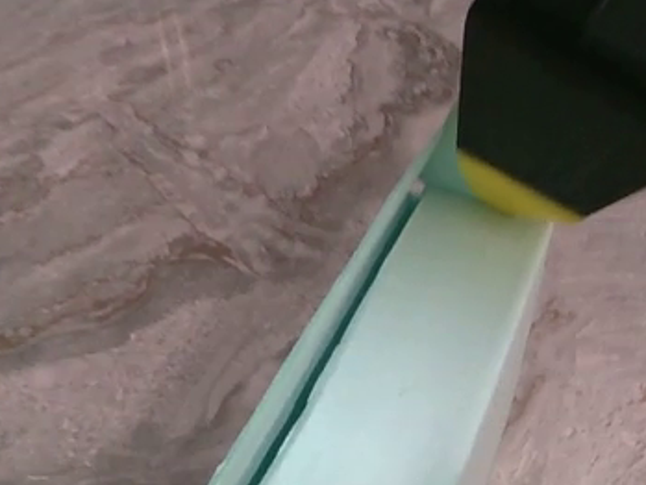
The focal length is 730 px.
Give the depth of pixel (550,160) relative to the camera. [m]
That's 0.17 meters.
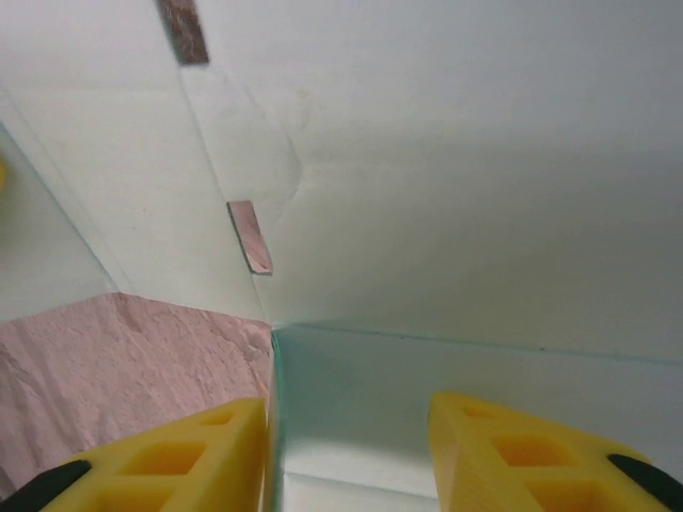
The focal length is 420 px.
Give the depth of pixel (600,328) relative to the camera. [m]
That's 0.09 meters.
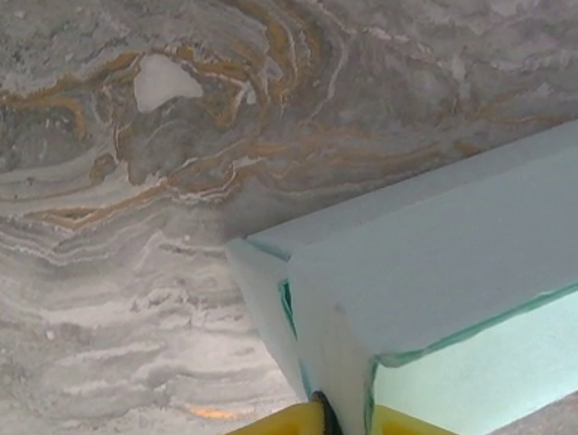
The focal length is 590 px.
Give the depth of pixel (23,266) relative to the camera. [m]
That's 0.19 meters.
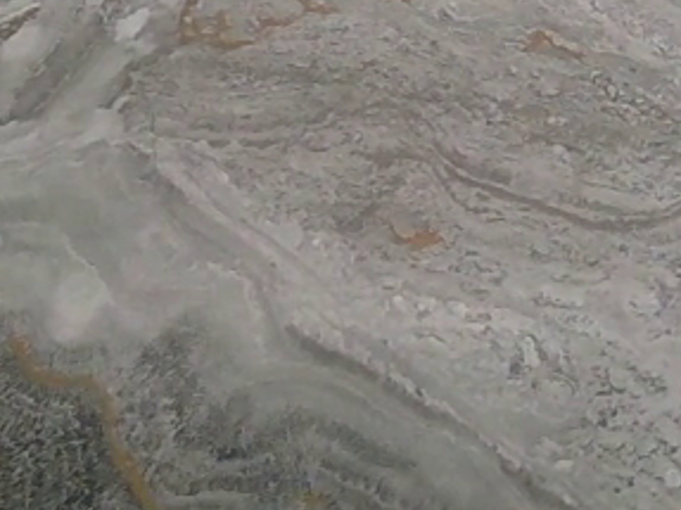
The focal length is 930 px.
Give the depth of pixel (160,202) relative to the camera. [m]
That's 0.19 meters.
